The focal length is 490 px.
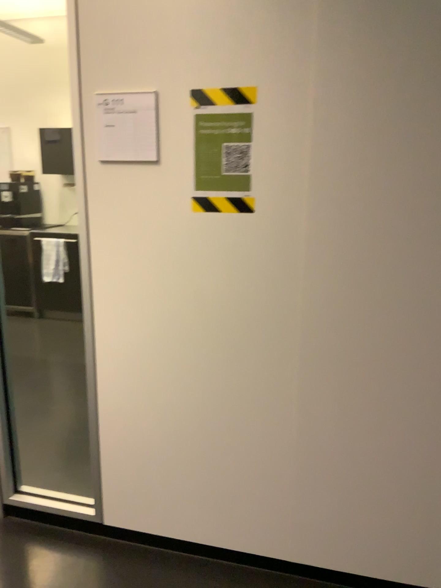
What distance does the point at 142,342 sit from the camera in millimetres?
1761

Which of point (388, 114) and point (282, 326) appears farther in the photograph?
point (282, 326)

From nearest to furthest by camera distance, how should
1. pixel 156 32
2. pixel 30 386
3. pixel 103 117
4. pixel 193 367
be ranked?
pixel 156 32
pixel 103 117
pixel 193 367
pixel 30 386

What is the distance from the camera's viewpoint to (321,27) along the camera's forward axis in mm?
1383

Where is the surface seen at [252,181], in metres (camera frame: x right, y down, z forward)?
(0.10, -0.33, 1.53)

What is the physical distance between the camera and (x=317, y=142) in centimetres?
145

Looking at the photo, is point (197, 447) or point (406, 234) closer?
point (406, 234)

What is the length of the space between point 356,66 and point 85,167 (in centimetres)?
92

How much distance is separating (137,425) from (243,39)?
4.46 ft

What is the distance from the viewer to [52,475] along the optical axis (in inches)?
93.0

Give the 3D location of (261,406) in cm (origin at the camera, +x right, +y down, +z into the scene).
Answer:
(15, 41, 169)

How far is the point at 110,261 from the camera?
1.72 metres

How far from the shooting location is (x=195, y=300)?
5.49 ft

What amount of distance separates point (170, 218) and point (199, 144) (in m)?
0.26

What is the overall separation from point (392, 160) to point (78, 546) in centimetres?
183

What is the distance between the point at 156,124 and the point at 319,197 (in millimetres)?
568

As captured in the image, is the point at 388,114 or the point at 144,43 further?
the point at 144,43

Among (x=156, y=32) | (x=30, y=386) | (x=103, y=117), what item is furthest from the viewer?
(x=30, y=386)

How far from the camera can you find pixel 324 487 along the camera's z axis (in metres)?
1.69

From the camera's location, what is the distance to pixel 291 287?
1.57 meters

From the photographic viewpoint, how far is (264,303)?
161 cm

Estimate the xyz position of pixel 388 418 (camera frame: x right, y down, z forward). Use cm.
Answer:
(54, 42, 158)

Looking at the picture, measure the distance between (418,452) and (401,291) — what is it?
0.53 m
